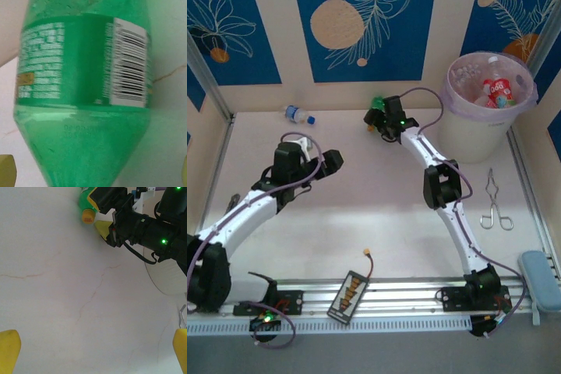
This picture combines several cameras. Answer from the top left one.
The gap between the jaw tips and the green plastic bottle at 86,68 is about 5 centimeters.
